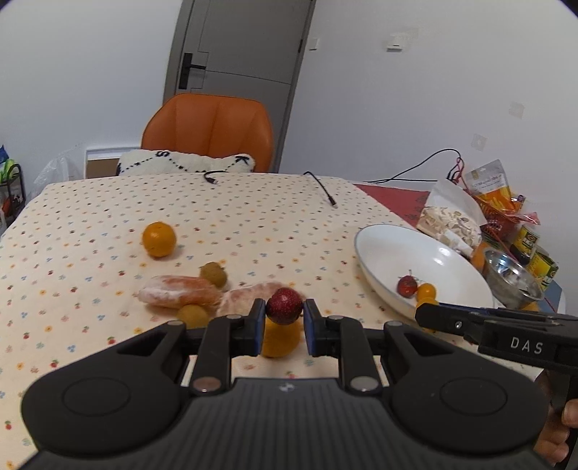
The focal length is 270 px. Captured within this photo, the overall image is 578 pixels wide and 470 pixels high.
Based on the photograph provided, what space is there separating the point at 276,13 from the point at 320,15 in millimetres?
294

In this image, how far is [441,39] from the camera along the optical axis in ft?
2.364

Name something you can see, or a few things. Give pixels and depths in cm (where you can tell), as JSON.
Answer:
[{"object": "orange chair", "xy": [208, 132], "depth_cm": 89.2}, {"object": "steel bowl", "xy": [513, 278]}, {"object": "dotted tablecloth", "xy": [90, 217], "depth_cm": 30.6}, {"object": "small dark red fruit", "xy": [284, 306], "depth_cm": 14.3}]

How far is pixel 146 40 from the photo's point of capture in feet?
3.517

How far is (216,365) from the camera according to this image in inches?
2.71

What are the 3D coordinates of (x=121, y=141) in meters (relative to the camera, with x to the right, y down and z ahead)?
(-1.010, -0.611, 1.339)

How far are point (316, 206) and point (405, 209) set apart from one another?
0.886ft

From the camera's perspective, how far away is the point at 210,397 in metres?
0.054

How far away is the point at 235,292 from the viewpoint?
0.751 feet

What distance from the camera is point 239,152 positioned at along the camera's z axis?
89.7cm

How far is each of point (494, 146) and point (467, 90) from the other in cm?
24.1

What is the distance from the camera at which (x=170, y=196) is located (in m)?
0.409

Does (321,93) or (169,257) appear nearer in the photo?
(169,257)

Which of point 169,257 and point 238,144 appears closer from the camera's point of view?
point 169,257

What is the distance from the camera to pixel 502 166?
2.007ft

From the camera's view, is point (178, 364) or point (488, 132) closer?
point (178, 364)

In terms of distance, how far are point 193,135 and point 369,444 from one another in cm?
100.1

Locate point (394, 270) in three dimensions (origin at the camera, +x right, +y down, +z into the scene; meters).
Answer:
(0.143, 0.039, 0.336)
